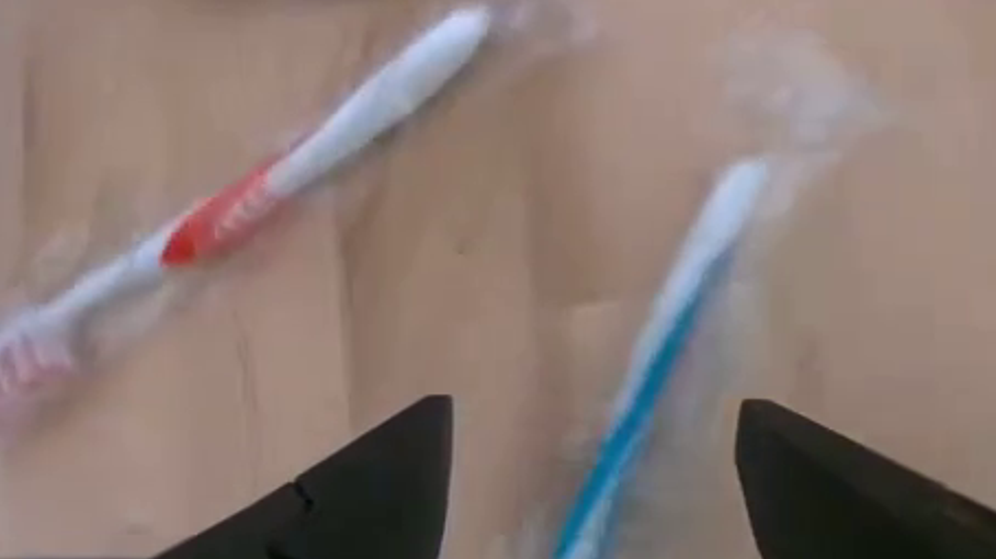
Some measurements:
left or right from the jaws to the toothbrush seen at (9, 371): Left.
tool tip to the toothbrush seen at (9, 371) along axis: 0.070 metres.
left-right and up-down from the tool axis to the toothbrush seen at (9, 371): 0.150 metres left and 0.026 metres down.
